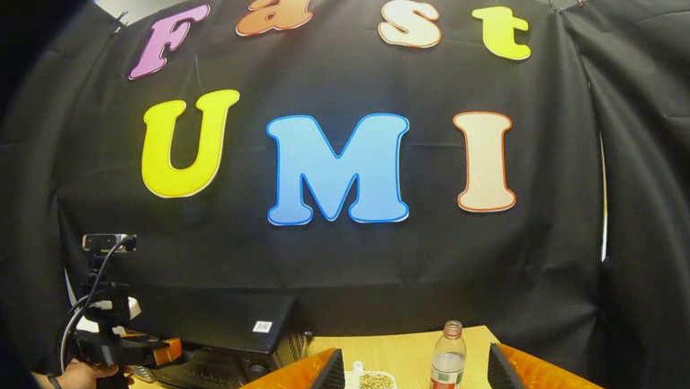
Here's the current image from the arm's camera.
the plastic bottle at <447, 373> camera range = 370 millimeters
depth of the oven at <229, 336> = 414 millimeters
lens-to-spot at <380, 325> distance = 692 millimeters
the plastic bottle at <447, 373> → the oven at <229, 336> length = 381 millimeters
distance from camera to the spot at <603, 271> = 573 millimeters
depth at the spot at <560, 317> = 608 millimeters
